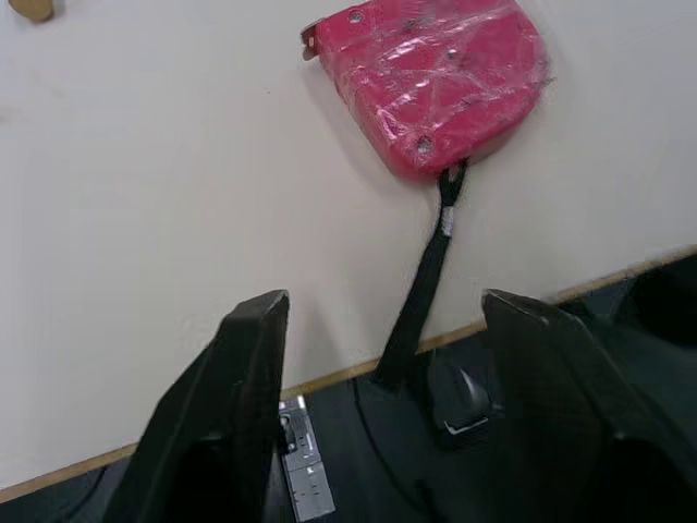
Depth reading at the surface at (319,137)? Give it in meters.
0.140 meters.
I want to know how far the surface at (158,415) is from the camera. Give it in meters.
0.067 meters.
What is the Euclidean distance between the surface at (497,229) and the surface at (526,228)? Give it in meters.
0.009 meters.
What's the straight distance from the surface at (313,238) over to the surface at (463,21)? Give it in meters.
0.081 meters.
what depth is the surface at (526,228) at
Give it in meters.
0.130 meters.
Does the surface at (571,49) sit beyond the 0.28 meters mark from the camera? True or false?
False.
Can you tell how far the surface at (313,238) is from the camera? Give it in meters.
0.131 meters.
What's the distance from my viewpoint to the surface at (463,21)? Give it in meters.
0.129 meters.
